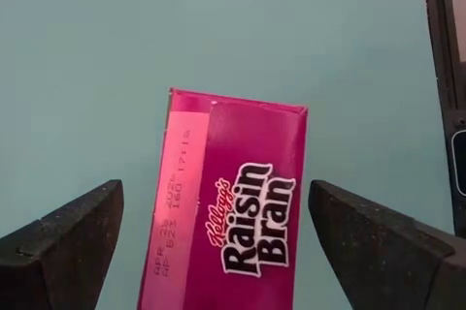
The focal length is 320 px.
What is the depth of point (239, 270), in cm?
8.1
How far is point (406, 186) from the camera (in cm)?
21.0
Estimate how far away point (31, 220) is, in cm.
19.6
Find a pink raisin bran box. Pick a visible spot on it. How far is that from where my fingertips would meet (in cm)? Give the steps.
Where the fingertips would meet: pixel (218, 193), depth ≈ 11.0 cm
Pink raisin bran box: pixel (219, 261), depth ≈ 8.1 cm
Ahead = object depth - fingertip depth = 8.1 - 11.0 = -2.9 cm
Right of the fingertips ≈ -0.2 cm
Down from the fingertips ≈ 1.3 cm
Total distance = √(ahead² + right² + down²) = √((-2.9)² + (-0.2)² + 1.3²) = 3.2 cm
